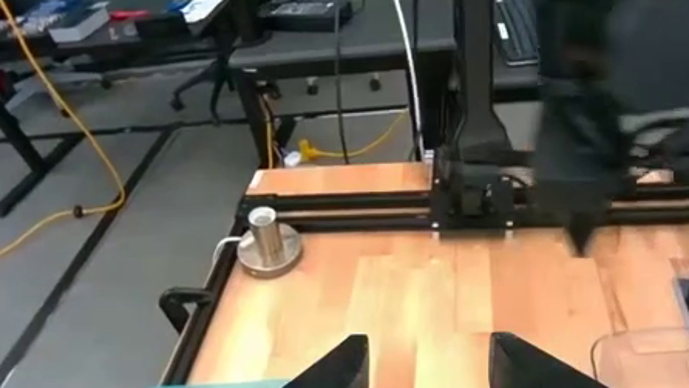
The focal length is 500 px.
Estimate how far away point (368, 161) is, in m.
2.481
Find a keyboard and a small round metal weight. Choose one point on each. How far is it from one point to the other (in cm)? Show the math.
Keyboard: pixel (516, 39), depth ≈ 99.3 cm
Small round metal weight: pixel (269, 246), depth ≈ 74.7 cm
Difference across the image ≈ 61.4 cm
Depth difference = 99.3 - 74.7 = 24.6 cm
Straight-line distance = √(difference across the image² + depth difference²) = √(61.4² + 24.6²) = 66.1 cm
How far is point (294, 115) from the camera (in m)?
2.898
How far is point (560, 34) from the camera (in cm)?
31.9
